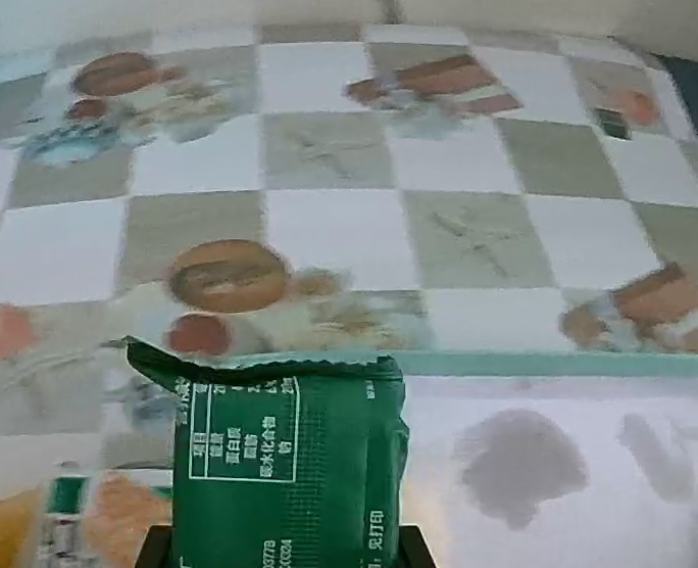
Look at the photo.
* **the spot at (516,457) z-depth:** 23.1 cm.
* **farther from lens, the spot at (625,535) or the spot at (199,445):** The spot at (625,535).
* **3D distance between the spot at (25,243) and the spot at (199,445):** 22.0 cm.
* **the spot at (7,411) depth estimate:** 22.3 cm.
* **larger camera distance the spot at (25,243) or the spot at (344,115):** The spot at (344,115).
* **distance between the spot at (7,411) and the spot at (516,457):** 20.5 cm.
* **3D dist the spot at (295,542) to the spot at (625,535):** 17.4 cm.
